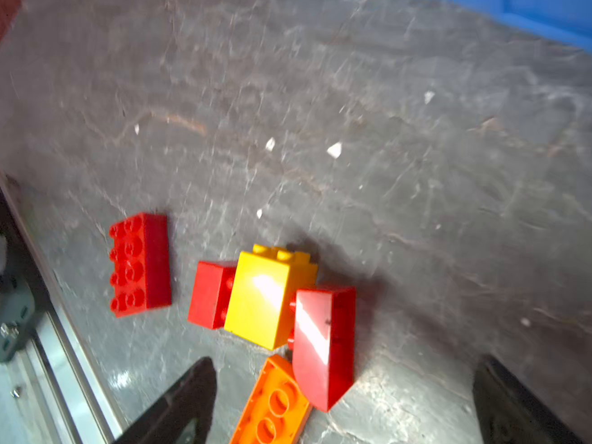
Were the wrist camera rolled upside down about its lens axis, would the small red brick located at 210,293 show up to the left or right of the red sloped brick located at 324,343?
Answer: right
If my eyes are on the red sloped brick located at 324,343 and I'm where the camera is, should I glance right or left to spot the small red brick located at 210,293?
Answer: left
